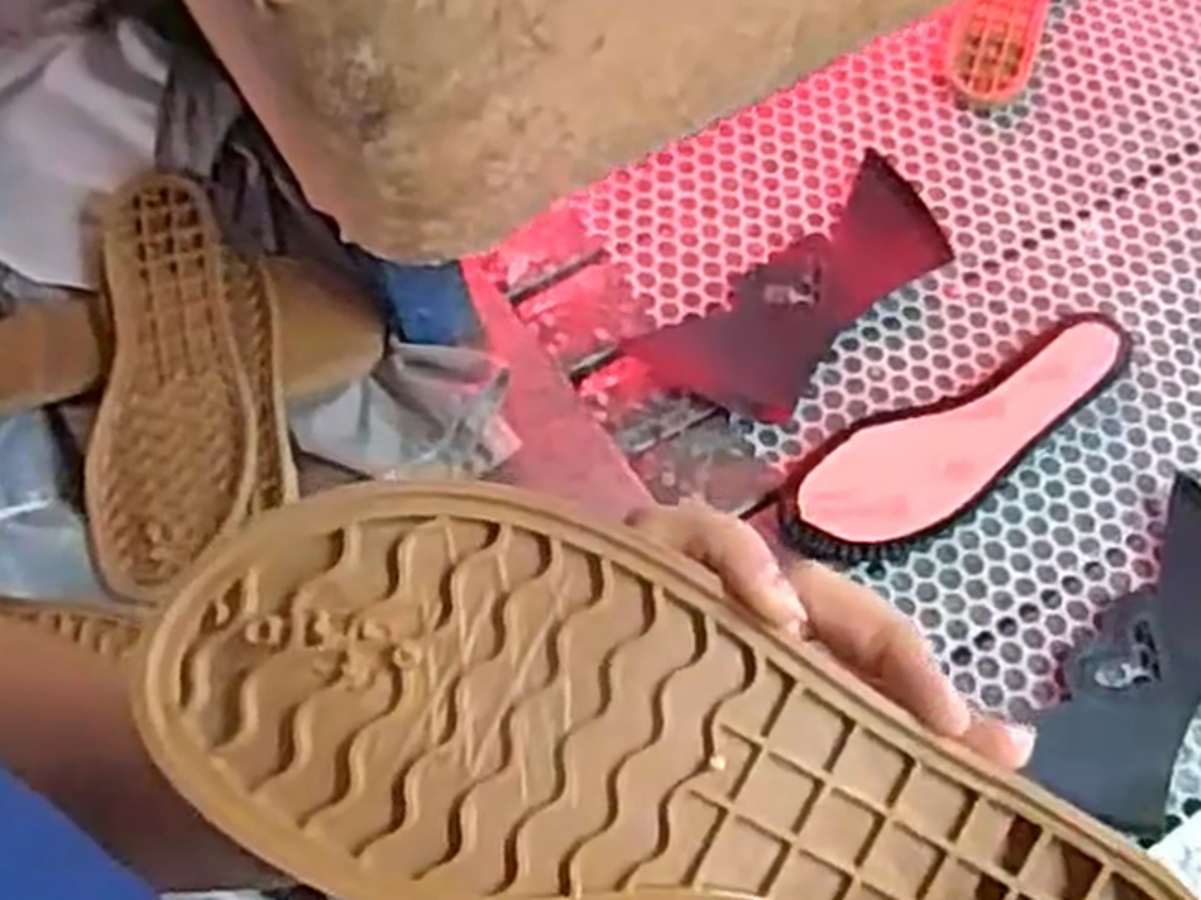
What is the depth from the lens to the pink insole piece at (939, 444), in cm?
76.6
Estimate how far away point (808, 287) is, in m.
0.814
